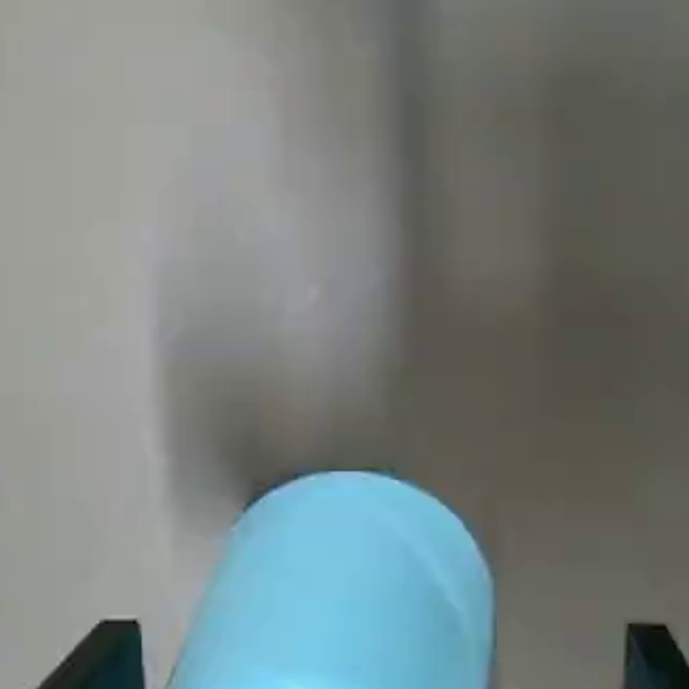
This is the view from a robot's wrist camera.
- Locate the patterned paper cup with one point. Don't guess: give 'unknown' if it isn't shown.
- unknown
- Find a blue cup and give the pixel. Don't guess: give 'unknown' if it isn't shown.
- (320,685)
